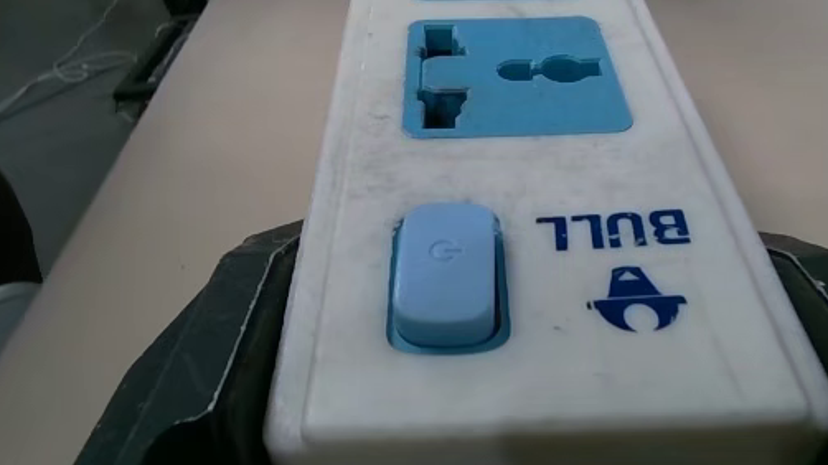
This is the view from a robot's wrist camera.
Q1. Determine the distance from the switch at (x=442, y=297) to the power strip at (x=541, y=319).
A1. 0.4 in

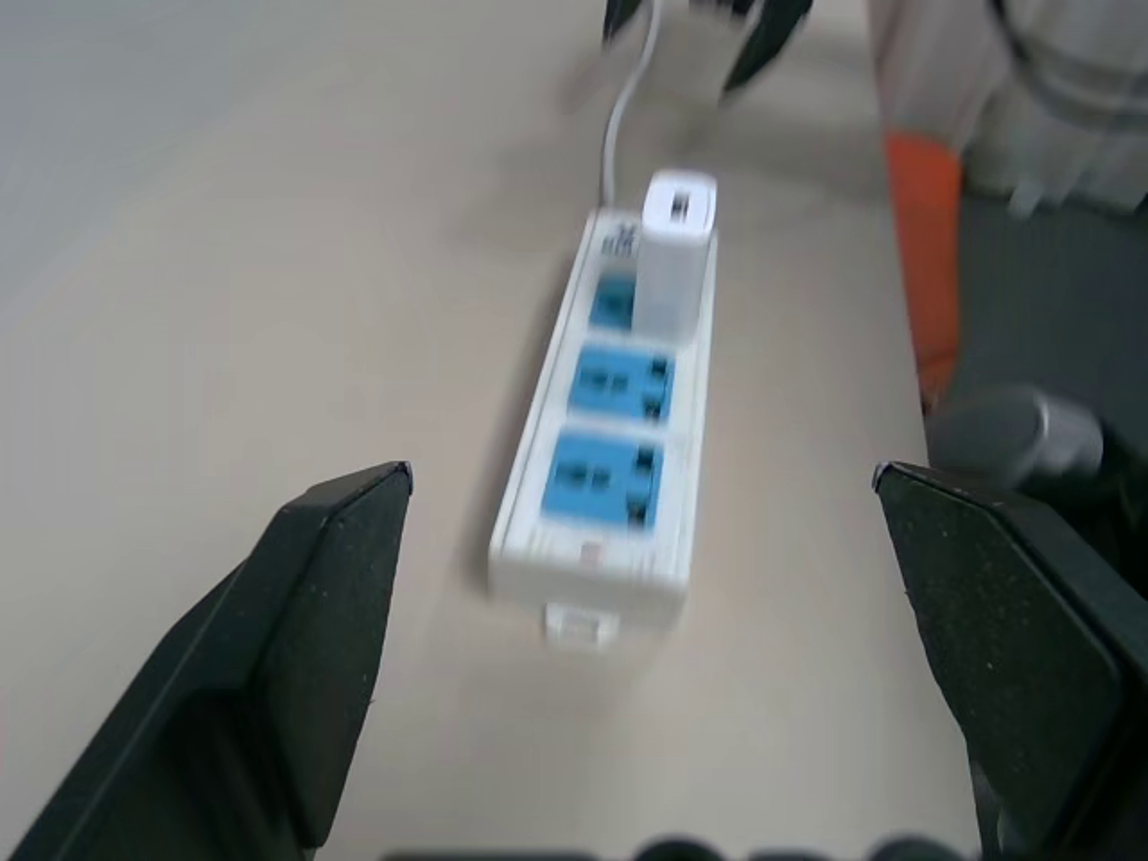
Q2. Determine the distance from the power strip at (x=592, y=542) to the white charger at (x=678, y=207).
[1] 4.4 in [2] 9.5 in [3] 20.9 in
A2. 1

